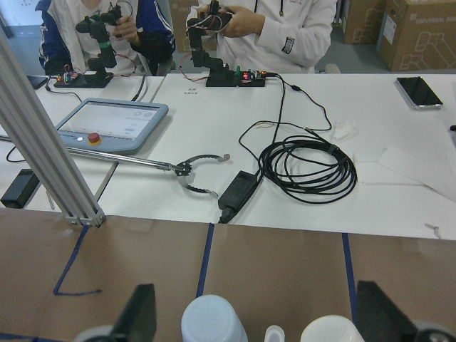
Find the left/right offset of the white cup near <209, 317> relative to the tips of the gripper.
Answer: left 1.3 inches
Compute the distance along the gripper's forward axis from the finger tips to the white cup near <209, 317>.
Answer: about 6.6 inches
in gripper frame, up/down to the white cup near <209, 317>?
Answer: down 4.4 inches
